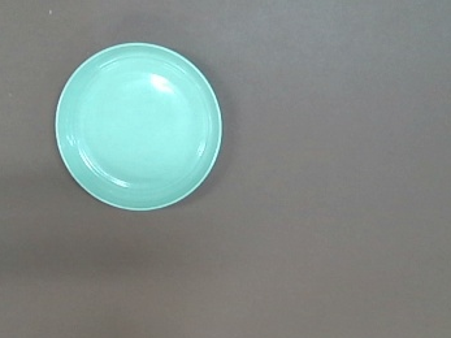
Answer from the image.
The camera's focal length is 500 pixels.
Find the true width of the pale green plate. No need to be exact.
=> About 20 cm
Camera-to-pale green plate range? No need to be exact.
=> About 62 cm
